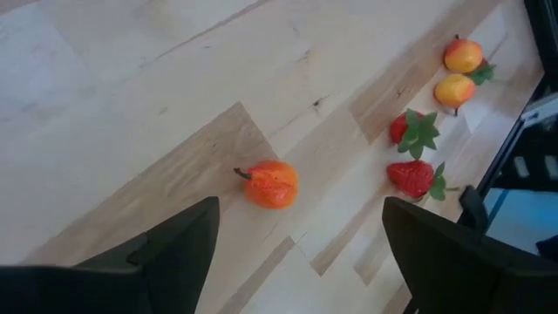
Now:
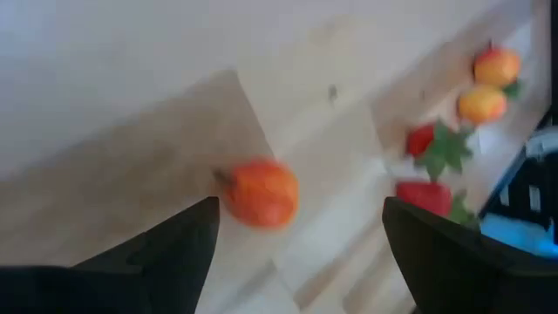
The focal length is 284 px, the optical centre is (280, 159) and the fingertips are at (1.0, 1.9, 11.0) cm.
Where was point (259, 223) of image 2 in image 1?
[272, 206]
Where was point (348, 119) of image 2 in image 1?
[333, 121]
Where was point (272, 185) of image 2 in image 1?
[276, 177]
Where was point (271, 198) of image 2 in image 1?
[278, 187]
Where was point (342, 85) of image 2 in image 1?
[323, 97]
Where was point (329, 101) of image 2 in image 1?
[314, 111]
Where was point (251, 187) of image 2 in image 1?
[262, 180]
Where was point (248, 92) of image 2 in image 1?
[252, 115]
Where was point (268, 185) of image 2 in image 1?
[274, 177]
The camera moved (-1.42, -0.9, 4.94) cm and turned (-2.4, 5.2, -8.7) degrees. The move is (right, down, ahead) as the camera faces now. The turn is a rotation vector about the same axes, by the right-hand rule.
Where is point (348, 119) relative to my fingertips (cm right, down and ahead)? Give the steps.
Match in image 1: (333, 121)
Lens distortion: small
Corrected for the turn = (333, 121) rotated by (2.4, -5.2, 8.7) degrees = (313, 116)
Shift in x = 313 - 348 = -35 px
Pixels from centre = 313 - 280 = 33 px
Depth = (focal length · move right - pixels from centre · move ahead) / shift = (284 · (-1.42) - 33 · 4.94) / (-35) = (-403.28 - 163.02) / (-35) = -566.3 / (-35) = 16.2 cm
Right of the camera = (x - centre x) · depth / focal length = (348 - 280) · 16.2 / 284 = 3.9 cm
Down from the camera = (y - centre y) · depth / focal length = (119 - 159) · 16.2 / 284 = -2.3 cm
From the fingertips = (right, down, depth) - fingertips = (3.9, -2.3, 16.2) - (1.0, 1.9, 11.0) = (2.9, -4.2, 5.2) cm
Between the fingers? no
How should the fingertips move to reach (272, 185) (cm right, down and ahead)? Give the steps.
Match in image 1: (276, 177)
Lens distortion: small
Corrected for the turn = (276, 177) rotated by (2.4, -5.2, 8.7) degrees = (248, 162)
Shift in x = 248 - 272 = -24 px
Pixels from centre = 248 - 280 = -32 px
Depth = (focal length · move right - pixels from centre · move ahead) / shift = (284 · (-1.42) - (-32) · 4.94) / (-24) = (-403.28 - (-158.08)) / (-24) = -245.2 / (-24) = 10.2 cm
Right of the camera = (x - centre x) · depth / focal length = (272 - 280) · 10.2 / 284 = -0.3 cm
Down from the camera = (y - centre y) · depth / focal length = (185 - 159) · 10.2 / 284 = 0.9 cm
From the fingertips = (right, down, depth) - fingertips = (-0.3, 0.9, 10.2) - (1.0, 1.9, 11.0) = (-1.3, -1.0, -0.8) cm
Between the fingers? maybe
